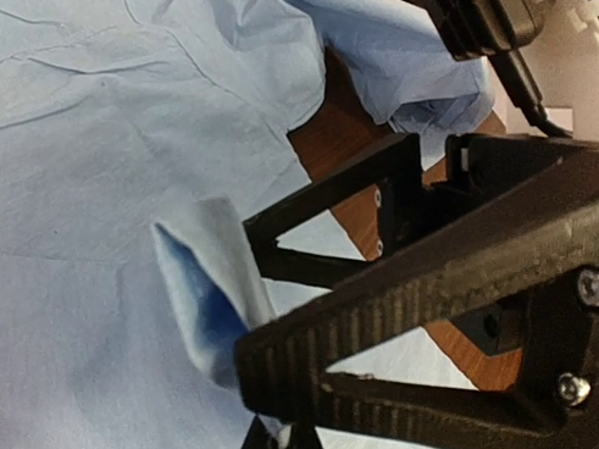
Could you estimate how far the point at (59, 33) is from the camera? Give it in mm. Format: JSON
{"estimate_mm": 229}

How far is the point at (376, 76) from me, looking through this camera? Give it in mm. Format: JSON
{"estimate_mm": 344}

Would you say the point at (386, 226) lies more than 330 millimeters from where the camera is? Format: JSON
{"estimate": false}

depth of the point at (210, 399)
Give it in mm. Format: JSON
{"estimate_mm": 202}

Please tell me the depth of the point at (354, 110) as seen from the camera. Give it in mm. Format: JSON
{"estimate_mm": 367}

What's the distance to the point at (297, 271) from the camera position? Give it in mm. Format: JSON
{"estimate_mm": 145}

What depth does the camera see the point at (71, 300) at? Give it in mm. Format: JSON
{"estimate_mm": 183}

